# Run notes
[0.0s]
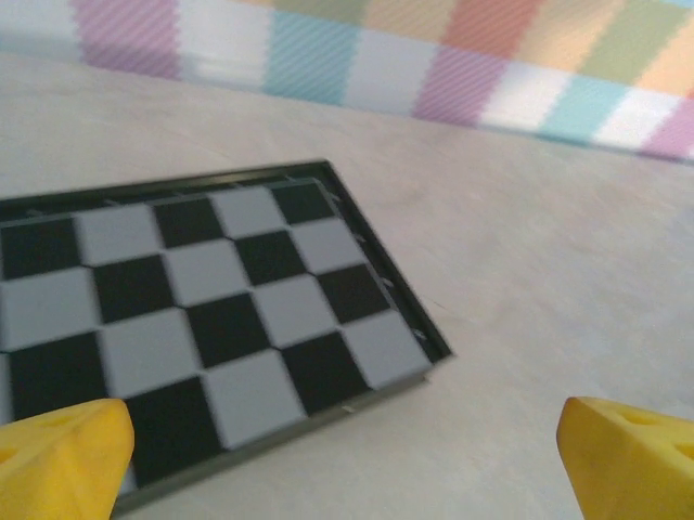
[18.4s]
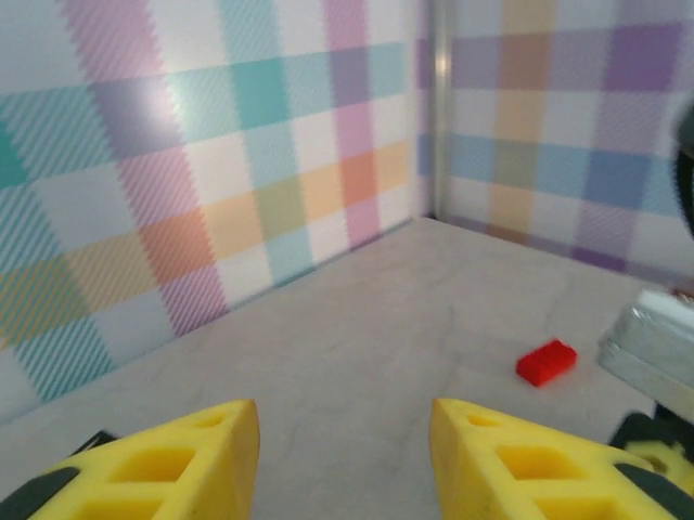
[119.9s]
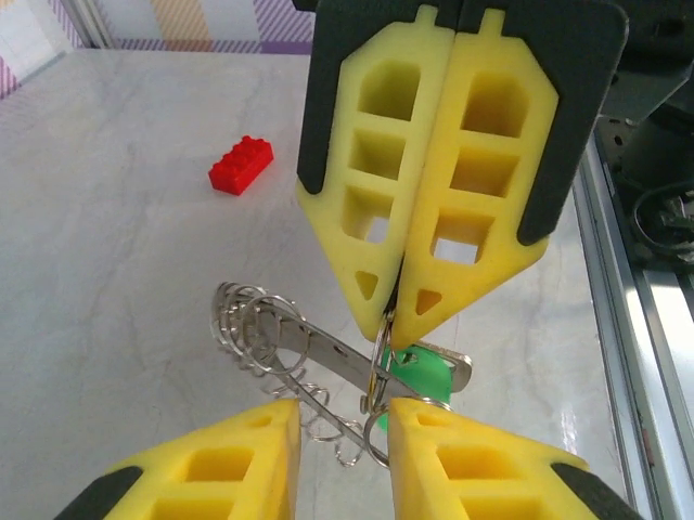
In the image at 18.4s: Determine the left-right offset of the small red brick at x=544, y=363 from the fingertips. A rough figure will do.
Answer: 9 inches to the right
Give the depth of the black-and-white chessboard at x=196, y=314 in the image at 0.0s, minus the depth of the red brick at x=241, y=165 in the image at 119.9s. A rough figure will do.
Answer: -7 inches
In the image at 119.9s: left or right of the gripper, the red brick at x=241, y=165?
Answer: left
